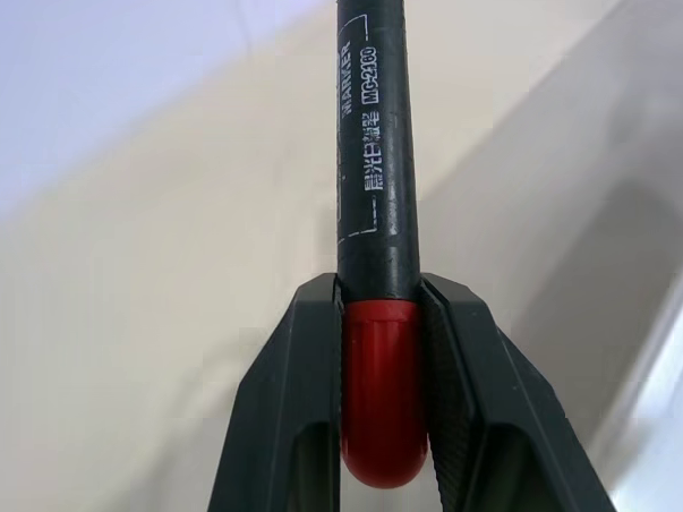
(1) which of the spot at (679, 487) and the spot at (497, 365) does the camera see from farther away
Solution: spot at (679, 487)
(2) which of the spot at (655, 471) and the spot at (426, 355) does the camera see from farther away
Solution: spot at (655, 471)
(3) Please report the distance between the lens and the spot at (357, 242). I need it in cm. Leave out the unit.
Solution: 9.2
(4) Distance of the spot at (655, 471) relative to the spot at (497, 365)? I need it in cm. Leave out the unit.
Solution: 20.8
